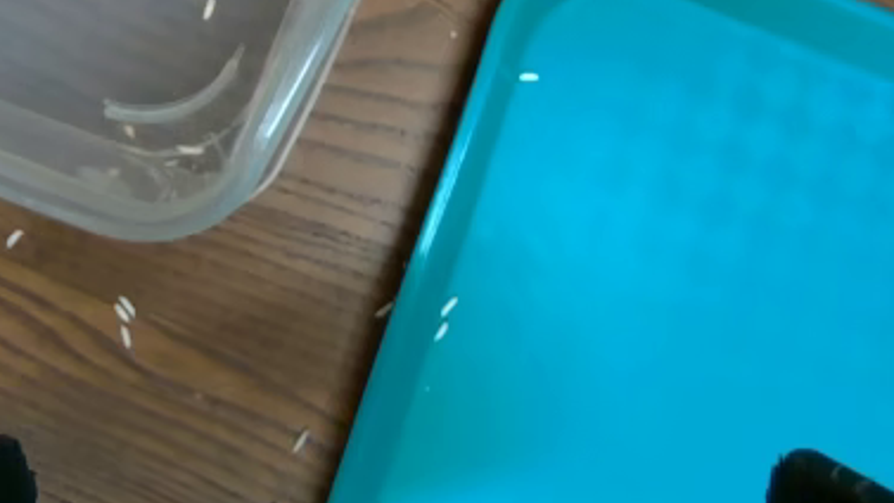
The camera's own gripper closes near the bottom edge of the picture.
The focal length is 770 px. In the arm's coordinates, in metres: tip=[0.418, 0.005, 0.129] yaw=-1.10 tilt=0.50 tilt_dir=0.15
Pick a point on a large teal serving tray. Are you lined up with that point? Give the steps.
Large teal serving tray: at (788, 240)
Going straight down, the gripper lands at: (322, 329)
Offset right in the picture ~ 0.150 m
Offset up in the picture ~ 0.027 m
Picture right, in the arm's axes = (cos(yaw), sin(yaw)) = (cos(-1.10), sin(-1.10)) = (0.454, -0.891)
Picture up, in the arm's axes = (-sin(yaw), cos(yaw)) = (0.891, 0.454)
Move = offset right * picture right + offset up * picture up = 0.150 * (0.454, -0.891) + 0.027 * (0.891, 0.454) = (0.092, -0.121) m
Goal = tip + move = (0.418, 0.005) + (0.092, -0.121) = (0.510, -0.116) m
Length of the move = sqrt(0.092**2 + (-0.121)**2) = 0.152 m
Lined up (within 0.02 m)? 0.152 >= 0.02, so no
